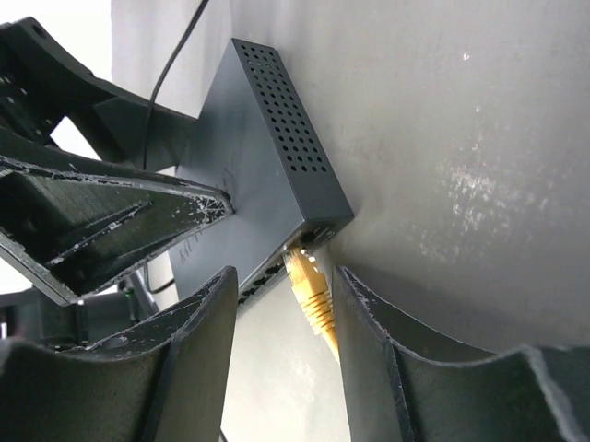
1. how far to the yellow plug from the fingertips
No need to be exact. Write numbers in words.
one centimetre
